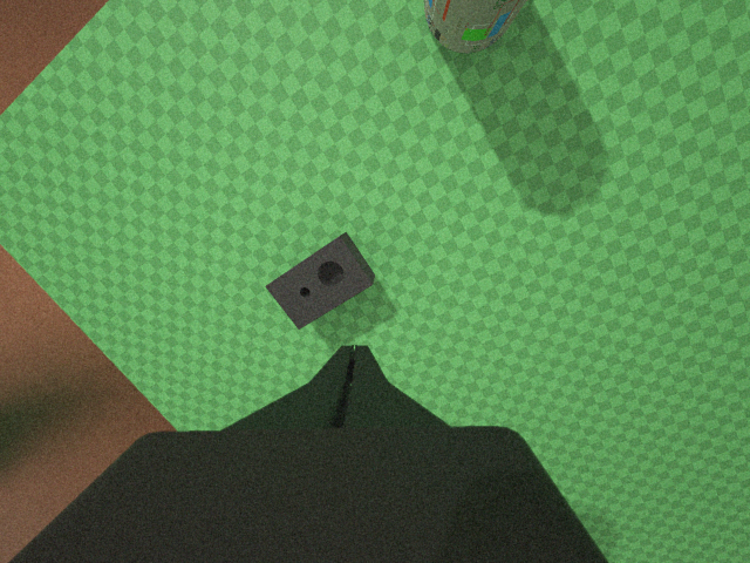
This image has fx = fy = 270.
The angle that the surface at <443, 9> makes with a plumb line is 0 degrees.
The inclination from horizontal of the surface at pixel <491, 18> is 90 degrees.
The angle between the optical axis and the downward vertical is 17 degrees.
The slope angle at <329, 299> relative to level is 0 degrees.
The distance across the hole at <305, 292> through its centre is 1.0 centimetres.
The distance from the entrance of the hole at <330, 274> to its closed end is 1.2 centimetres.
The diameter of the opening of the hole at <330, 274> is 2.5 centimetres.
